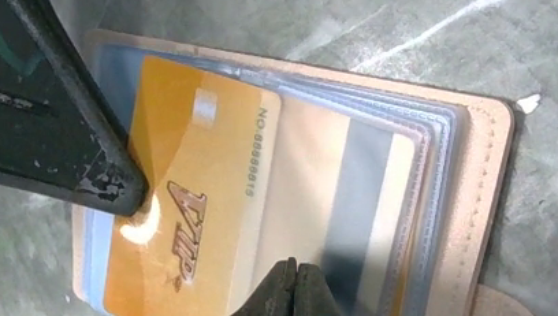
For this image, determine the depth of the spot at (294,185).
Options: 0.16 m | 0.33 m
0.16 m

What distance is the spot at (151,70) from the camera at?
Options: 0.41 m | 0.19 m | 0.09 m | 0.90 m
0.19 m

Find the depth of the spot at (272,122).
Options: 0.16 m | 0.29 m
0.16 m

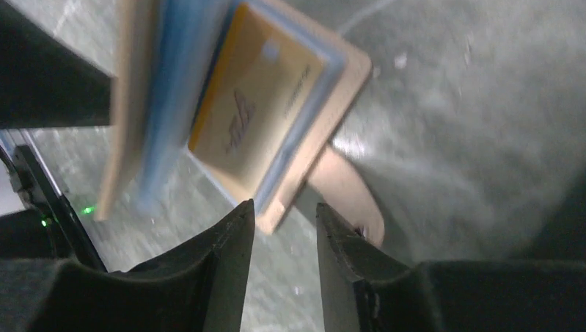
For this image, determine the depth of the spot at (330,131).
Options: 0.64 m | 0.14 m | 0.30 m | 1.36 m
0.14 m

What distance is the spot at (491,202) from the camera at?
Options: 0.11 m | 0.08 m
0.11 m

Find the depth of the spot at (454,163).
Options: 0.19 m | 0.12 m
0.12 m

